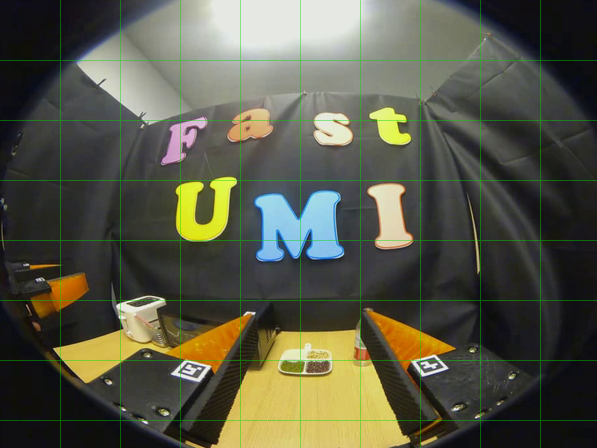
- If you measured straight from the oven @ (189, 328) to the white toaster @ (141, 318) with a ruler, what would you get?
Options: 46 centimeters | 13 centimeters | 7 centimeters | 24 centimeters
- 24 centimeters
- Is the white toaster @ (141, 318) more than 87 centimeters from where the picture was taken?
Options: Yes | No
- No
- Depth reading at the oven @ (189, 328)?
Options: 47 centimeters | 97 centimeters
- 47 centimeters
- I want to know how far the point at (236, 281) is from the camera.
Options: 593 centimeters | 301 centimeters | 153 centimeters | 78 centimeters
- 78 centimeters
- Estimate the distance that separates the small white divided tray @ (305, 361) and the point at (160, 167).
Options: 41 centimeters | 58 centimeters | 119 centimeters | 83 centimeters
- 119 centimeters
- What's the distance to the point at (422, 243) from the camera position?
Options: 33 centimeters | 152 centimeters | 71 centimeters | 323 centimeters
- 71 centimeters
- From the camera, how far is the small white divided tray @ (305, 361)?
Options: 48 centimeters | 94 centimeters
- 48 centimeters
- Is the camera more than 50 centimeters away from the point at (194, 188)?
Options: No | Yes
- Yes
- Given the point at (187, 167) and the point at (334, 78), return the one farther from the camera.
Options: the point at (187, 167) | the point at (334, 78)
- the point at (334, 78)
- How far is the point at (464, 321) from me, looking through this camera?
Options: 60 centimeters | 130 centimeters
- 60 centimeters
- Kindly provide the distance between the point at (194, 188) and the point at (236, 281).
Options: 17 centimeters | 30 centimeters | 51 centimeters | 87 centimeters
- 51 centimeters
